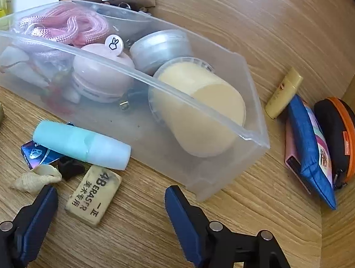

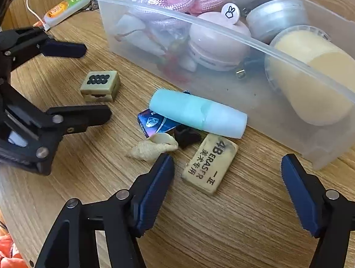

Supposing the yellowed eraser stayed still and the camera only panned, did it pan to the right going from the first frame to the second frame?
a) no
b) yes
a) no
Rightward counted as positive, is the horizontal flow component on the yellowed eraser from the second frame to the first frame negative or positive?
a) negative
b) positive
a) negative
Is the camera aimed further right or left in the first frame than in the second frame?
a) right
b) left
a) right
